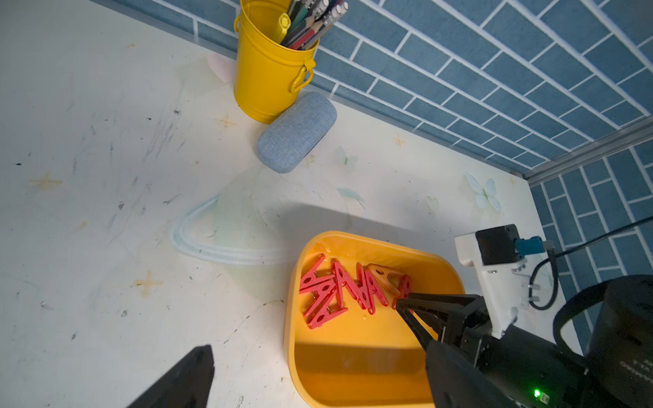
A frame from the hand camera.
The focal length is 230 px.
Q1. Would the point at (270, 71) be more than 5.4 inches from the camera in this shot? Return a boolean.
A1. true

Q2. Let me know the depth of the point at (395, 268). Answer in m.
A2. 0.35

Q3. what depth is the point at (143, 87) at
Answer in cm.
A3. 30

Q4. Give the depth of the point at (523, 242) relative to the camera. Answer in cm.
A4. 21

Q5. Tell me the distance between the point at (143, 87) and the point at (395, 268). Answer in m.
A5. 0.42

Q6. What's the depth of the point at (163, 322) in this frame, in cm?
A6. 23

